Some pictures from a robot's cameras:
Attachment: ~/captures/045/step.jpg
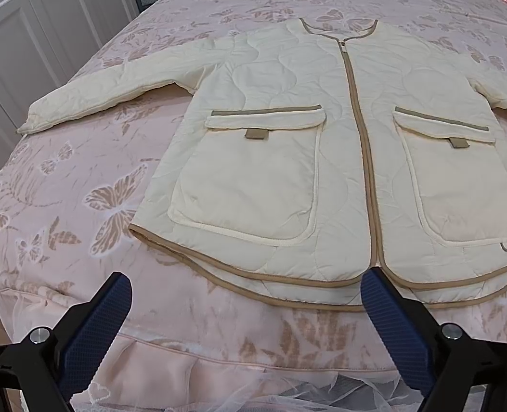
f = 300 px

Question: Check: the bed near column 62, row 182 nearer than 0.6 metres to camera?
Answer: yes

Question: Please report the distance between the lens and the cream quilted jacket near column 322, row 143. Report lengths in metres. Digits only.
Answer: 0.350

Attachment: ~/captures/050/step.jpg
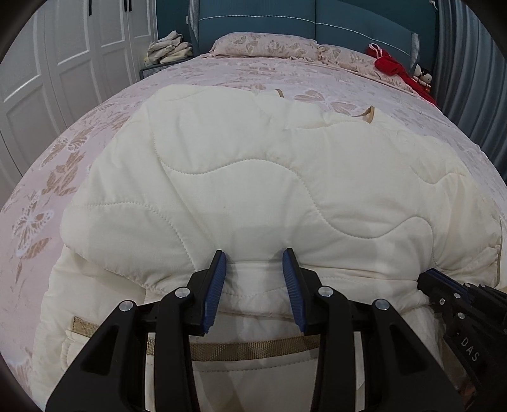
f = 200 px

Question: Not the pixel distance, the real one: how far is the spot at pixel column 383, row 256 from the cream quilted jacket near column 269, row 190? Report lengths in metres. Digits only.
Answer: 0.088

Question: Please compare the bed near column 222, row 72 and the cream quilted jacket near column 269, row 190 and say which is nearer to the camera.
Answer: cream quilted jacket

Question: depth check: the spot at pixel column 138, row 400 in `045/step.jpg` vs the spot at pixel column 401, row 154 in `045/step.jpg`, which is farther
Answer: spot at pixel column 401, row 154 in `045/step.jpg`

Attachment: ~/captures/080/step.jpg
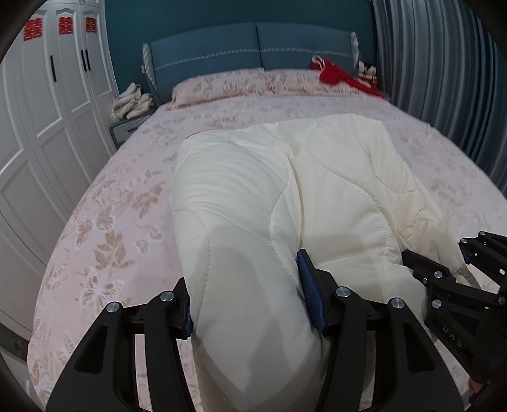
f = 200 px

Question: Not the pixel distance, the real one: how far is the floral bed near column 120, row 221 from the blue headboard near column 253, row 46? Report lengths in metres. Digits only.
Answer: 1.618

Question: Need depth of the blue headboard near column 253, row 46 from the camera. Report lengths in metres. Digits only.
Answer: 1.222

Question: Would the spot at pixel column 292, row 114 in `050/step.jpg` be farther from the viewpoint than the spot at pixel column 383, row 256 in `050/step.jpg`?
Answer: yes

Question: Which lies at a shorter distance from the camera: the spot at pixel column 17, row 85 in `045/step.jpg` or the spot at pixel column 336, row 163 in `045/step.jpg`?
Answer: spot at pixel column 336, row 163 in `045/step.jpg`

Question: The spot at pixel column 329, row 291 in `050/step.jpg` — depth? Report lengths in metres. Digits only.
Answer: 0.074

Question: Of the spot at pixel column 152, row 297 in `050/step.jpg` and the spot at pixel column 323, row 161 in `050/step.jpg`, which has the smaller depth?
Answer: spot at pixel column 152, row 297 in `050/step.jpg`

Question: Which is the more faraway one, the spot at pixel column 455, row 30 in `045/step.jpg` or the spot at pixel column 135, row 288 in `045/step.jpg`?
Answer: spot at pixel column 455, row 30 in `045/step.jpg`

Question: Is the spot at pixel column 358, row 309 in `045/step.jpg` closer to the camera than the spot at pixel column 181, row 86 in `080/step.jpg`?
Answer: yes

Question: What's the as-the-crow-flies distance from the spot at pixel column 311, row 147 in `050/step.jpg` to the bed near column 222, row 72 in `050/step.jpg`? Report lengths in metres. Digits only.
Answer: 0.601

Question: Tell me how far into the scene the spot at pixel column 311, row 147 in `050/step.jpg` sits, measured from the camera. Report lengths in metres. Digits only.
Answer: 0.129

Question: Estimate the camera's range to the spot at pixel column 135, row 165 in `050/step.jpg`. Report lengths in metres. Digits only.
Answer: 0.125

